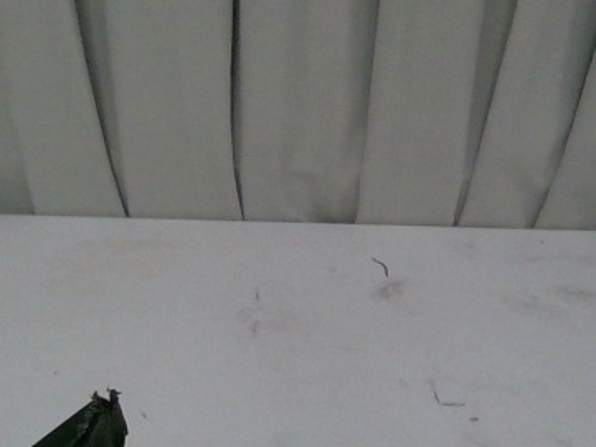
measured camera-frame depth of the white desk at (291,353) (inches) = 20.3
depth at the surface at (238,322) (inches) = 21.6
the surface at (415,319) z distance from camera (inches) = 22.0
